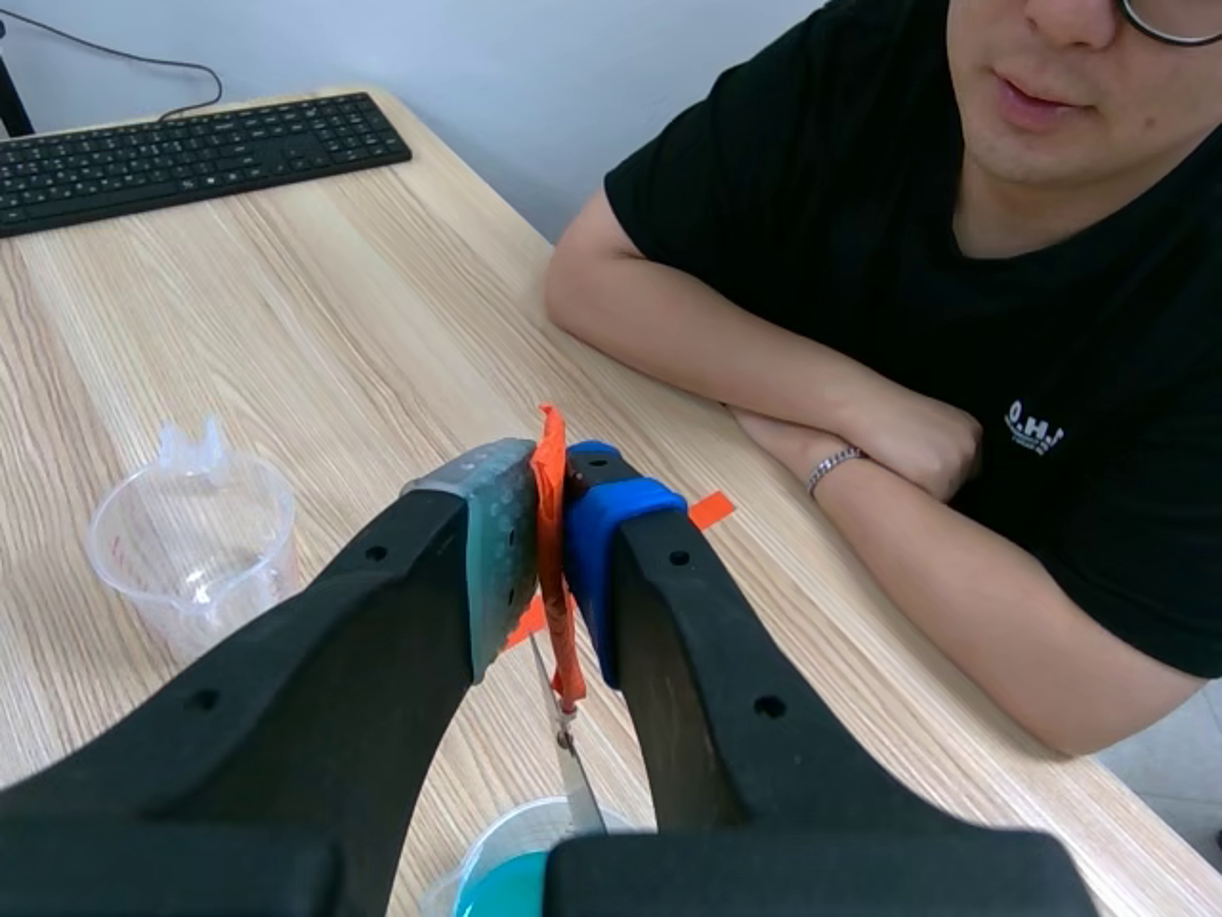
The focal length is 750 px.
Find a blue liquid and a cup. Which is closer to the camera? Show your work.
Blue liquid: pixel (510, 889), depth ≈ 33.4 cm
Cup: pixel (193, 535), depth ≈ 43.3 cm
Depths: 33.4 < 43.3
Closer to the camera: blue liquid
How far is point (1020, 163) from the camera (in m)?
0.364
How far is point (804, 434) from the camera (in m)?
0.563
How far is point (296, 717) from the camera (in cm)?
6.7
